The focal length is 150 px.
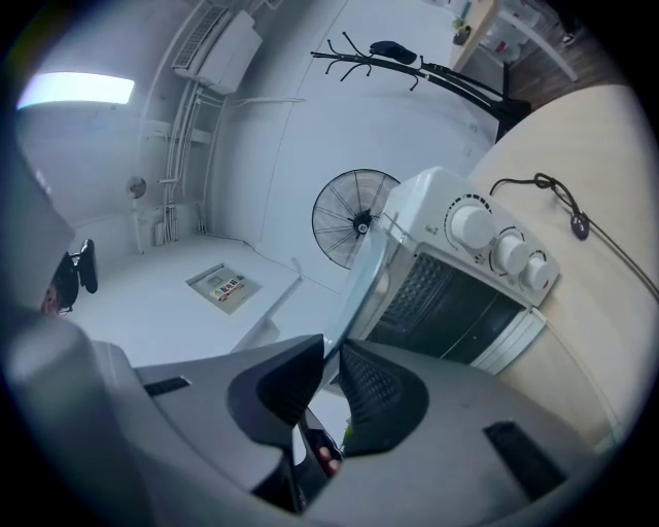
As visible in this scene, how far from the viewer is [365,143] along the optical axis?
1226 millimetres

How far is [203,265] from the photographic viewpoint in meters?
1.343

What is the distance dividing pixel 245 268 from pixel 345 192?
126.7 centimetres

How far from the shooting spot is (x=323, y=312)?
144.0cm

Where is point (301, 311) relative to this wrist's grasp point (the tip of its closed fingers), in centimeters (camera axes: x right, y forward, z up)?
(-25.4, 125.9, -42.6)

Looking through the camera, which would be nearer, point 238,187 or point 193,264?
point 193,264

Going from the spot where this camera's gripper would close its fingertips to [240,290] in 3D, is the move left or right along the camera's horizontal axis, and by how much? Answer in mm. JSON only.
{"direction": "left", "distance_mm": 813}

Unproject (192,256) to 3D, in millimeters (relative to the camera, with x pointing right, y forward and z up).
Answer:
(-1510, 1376, 24)

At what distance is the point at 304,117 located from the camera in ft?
4.068

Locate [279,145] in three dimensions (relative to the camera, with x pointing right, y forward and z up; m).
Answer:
(-0.533, 1.395, 1.206)

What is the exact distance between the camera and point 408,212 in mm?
145

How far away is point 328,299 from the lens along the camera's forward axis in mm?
1637

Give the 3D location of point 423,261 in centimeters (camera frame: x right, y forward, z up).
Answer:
(25.2, 38.1, -0.8)

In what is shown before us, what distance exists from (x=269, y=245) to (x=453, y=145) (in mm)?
2262

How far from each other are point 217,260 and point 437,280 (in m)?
1.875

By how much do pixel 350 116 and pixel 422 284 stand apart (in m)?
1.608

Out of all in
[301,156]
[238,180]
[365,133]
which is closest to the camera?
[365,133]

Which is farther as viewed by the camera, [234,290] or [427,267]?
[234,290]

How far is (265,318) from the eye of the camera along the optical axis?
1.160 metres

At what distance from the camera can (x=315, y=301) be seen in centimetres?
154.4

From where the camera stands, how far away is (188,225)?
5.360 feet

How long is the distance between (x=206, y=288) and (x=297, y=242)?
1.028 meters

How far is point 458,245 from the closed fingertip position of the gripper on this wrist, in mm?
150

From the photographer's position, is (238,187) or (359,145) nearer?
(359,145)

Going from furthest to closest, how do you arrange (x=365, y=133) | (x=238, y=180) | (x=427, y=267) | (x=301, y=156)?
(x=238, y=180), (x=301, y=156), (x=365, y=133), (x=427, y=267)

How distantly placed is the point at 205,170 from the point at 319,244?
6.167ft

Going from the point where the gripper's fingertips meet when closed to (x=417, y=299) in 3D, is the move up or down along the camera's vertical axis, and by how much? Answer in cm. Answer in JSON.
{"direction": "down", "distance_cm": 6.3}
